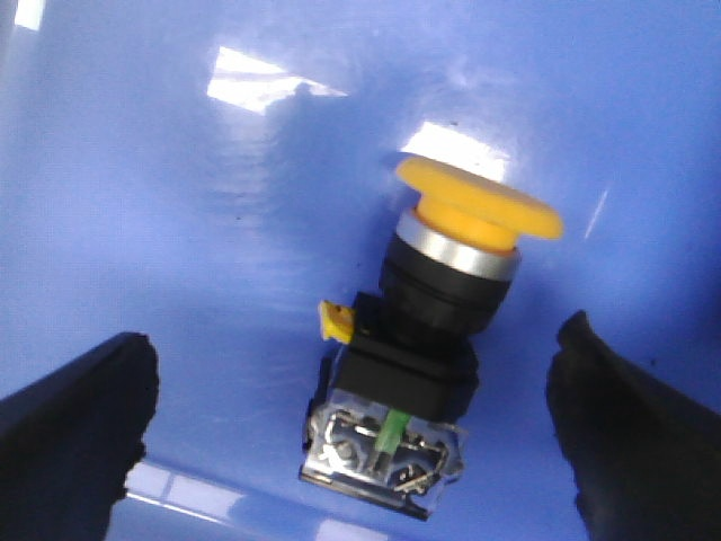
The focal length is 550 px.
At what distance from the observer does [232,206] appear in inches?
5.57

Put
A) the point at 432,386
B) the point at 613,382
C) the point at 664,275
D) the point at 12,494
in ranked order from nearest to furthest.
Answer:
the point at 12,494, the point at 613,382, the point at 432,386, the point at 664,275

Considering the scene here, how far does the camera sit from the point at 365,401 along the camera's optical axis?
12.5 cm

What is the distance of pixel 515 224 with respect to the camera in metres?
0.110

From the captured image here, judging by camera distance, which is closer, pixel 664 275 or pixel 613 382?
pixel 613 382

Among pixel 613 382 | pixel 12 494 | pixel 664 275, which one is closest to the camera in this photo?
pixel 12 494

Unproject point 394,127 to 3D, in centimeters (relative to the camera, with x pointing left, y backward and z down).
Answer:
(-0.8, -13.8, -2.9)

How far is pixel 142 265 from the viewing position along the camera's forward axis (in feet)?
0.475

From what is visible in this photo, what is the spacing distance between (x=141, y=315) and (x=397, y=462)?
7.7cm

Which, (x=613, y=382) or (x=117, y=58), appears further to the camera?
(x=117, y=58)

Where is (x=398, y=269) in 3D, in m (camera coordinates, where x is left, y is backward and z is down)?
(-0.008, -0.123, 0.005)

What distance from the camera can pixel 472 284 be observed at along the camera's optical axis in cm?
11.7

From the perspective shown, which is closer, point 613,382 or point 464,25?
point 613,382

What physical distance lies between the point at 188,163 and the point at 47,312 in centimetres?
5.6

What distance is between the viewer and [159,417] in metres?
0.155

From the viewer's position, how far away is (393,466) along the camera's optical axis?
12.8 centimetres

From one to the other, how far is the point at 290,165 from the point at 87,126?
5.1 centimetres

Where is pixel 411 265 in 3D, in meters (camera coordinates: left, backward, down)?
(-0.011, -0.120, 0.004)

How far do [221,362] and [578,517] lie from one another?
11.2cm

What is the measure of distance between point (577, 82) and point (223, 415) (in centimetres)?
12.7

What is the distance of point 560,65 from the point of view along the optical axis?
0.441 feet

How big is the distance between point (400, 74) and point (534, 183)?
0.043 m

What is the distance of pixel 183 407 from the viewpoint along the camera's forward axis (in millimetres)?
154
